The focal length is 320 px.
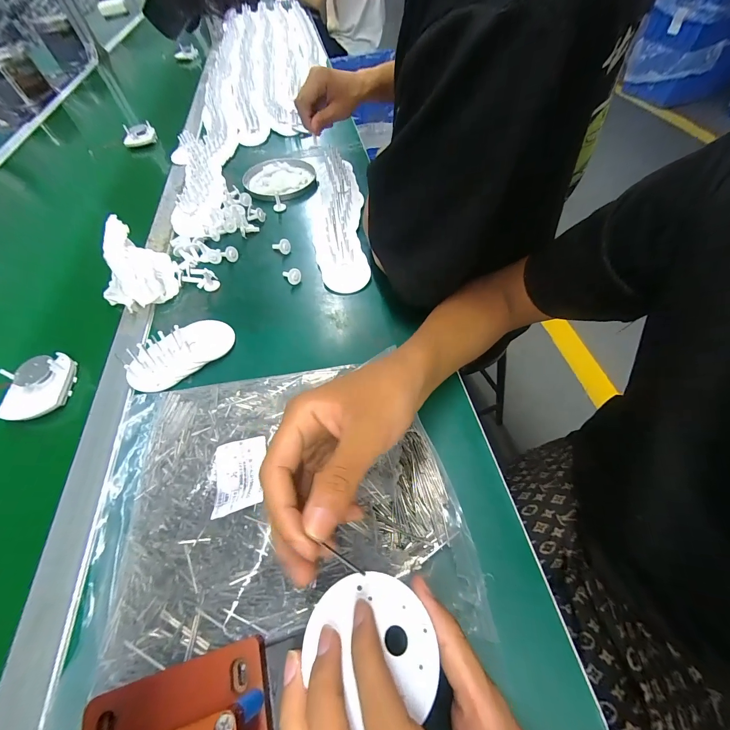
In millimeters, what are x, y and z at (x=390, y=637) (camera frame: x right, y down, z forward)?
(12, 133, 157)

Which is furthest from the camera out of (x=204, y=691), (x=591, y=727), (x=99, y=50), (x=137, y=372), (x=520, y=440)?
(x=99, y=50)

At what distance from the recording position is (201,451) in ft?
0.897

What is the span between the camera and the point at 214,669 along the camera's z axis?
162 millimetres

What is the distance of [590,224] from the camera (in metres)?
0.293

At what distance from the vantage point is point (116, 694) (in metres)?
0.162

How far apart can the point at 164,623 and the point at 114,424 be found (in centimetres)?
19.5

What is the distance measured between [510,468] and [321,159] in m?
0.651

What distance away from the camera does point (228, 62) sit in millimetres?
900

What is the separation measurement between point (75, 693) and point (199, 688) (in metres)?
0.128

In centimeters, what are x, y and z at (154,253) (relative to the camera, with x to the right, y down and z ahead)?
(-28.4, -15.0, 43.4)

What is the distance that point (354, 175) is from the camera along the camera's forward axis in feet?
1.897

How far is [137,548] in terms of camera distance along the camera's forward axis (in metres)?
0.234

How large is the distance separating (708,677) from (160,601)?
1.430 ft

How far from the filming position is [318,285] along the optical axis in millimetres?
427

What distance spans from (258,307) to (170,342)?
0.106m

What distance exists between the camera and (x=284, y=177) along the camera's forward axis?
0.583 meters

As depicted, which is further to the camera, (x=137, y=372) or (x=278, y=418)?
(x=137, y=372)

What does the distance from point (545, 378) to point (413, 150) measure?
32.40 inches

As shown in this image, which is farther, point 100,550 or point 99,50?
point 99,50

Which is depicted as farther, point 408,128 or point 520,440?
point 520,440

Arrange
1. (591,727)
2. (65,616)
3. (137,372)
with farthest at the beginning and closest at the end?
(137,372) → (65,616) → (591,727)

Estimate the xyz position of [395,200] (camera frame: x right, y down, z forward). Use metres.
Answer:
(0.027, -0.147, 0.288)
